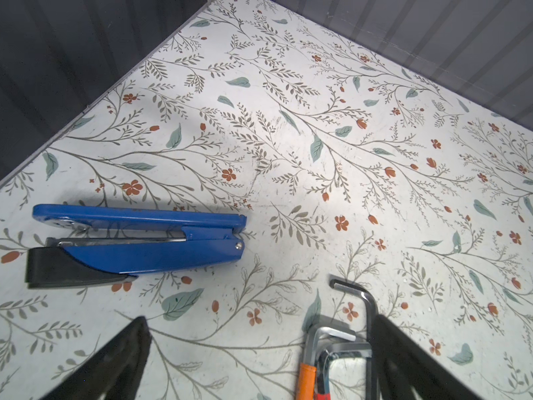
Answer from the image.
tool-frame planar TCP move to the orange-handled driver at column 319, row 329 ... 51 millimetres right, then 83 millimetres down.
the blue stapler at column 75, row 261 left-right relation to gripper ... Left.
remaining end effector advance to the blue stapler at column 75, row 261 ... 58 millimetres.
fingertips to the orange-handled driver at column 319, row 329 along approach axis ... 57 millimetres.
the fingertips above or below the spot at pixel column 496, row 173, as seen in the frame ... Below.
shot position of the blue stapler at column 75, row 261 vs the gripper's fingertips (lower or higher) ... Higher.
